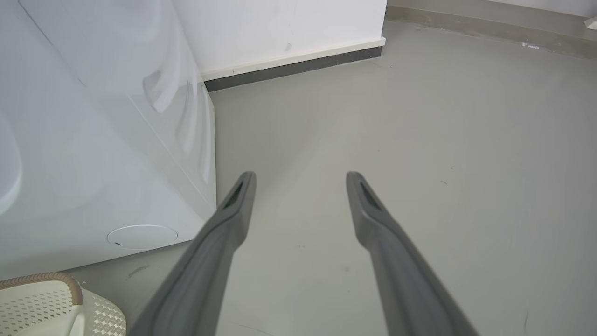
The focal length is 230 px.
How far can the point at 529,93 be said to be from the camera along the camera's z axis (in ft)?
2.436

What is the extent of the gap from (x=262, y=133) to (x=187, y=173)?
0.336 m

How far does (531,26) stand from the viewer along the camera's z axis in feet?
3.033

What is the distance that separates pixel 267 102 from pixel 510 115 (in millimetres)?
776

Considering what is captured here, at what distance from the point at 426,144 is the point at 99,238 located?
77.6 cm

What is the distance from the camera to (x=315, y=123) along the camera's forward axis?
730mm

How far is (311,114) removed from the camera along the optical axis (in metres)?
0.761

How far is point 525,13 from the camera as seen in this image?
100.6cm

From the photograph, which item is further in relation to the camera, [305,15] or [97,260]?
[305,15]

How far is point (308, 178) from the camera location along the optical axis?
0.604 metres

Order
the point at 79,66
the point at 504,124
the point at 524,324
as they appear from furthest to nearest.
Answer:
the point at 504,124, the point at 524,324, the point at 79,66

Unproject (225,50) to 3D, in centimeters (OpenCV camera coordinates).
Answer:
(-24.2, -39.3, 78.8)

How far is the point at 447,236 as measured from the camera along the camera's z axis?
48.3 cm

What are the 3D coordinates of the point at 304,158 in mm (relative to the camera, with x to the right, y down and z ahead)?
(21, -18, 646)

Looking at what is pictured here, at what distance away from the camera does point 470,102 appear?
737 mm

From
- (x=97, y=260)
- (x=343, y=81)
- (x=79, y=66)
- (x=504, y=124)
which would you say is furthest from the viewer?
(x=343, y=81)

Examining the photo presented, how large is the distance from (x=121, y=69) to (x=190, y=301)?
1.087 feet

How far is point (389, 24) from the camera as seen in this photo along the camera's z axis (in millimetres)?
1129

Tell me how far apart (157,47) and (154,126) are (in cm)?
18.9

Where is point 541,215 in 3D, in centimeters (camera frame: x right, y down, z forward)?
(54.8, 11.3, 49.2)

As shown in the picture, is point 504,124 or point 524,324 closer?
point 524,324

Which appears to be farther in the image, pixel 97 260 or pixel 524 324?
pixel 97 260

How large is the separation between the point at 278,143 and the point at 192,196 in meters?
0.328
